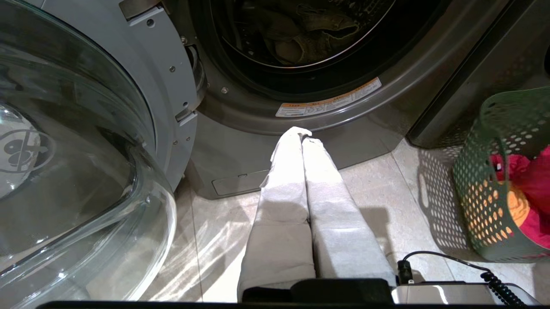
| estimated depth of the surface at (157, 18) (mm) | 291 |
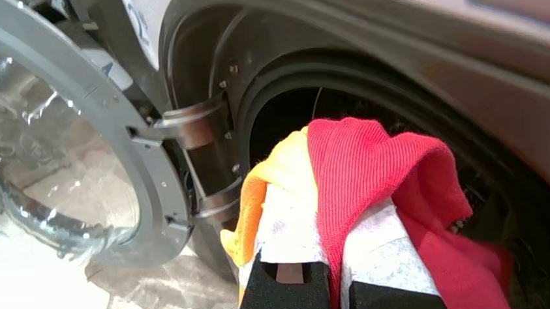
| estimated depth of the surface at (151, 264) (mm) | 707 |
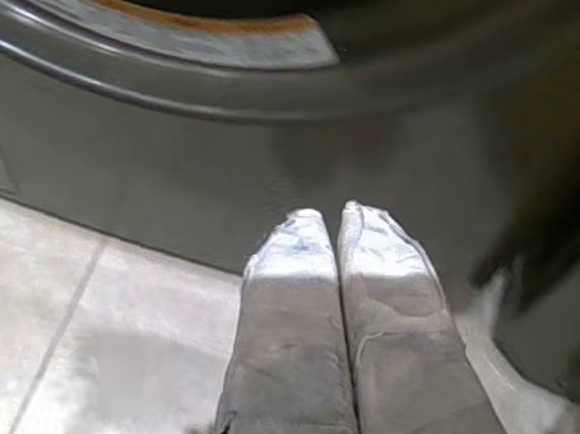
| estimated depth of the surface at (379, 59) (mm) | 519 |
